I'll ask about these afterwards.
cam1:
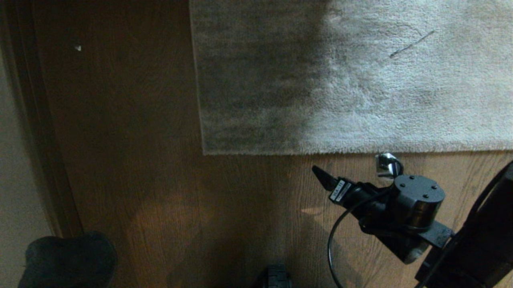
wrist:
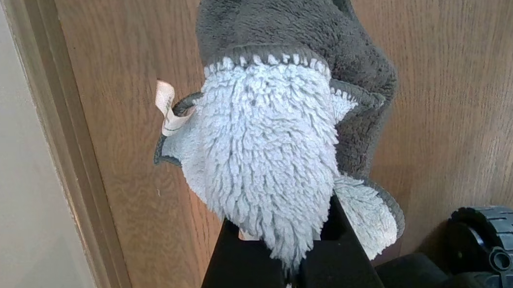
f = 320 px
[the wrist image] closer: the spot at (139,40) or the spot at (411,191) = spot at (139,40)
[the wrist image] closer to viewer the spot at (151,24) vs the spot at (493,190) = spot at (151,24)
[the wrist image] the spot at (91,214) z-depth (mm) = 465
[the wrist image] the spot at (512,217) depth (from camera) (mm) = 442
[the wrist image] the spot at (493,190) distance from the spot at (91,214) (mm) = 633
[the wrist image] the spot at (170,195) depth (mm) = 512
